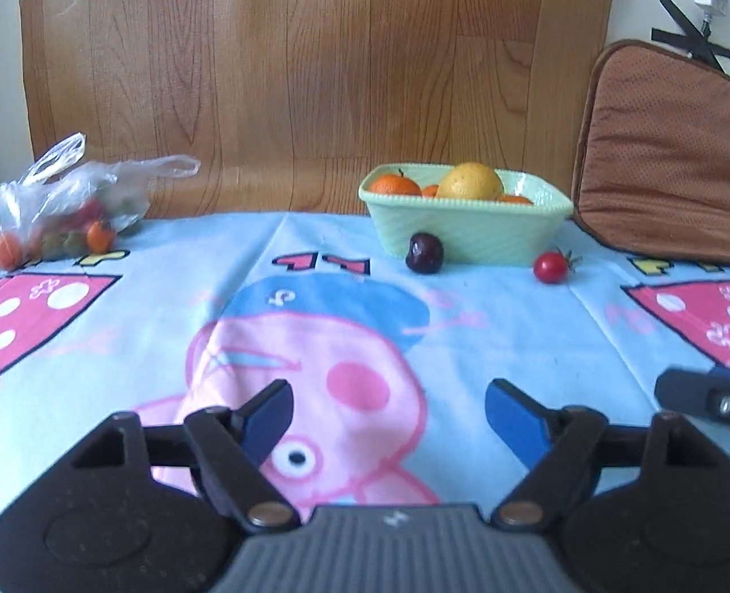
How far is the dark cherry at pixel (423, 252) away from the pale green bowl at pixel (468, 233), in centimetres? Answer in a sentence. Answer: The real-world distance between the dark cherry at pixel (423, 252) and the pale green bowl at pixel (468, 233) is approximately 3.9 cm.
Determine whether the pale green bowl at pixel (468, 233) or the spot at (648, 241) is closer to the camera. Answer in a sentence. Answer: From the camera's viewpoint, the closer of the pale green bowl at pixel (468, 233) and the spot at (648, 241) is the pale green bowl at pixel (468, 233).
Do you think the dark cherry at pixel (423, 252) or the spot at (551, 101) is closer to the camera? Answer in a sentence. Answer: Of the two, the dark cherry at pixel (423, 252) and the spot at (551, 101), the one nearest the camera is the dark cherry at pixel (423, 252).
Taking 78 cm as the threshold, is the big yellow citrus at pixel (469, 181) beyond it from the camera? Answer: Nope
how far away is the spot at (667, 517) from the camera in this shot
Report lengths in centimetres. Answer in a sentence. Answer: The camera's distance to the spot at (667, 517) comes out to 4.6 cm.
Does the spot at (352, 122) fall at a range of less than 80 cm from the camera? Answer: Yep
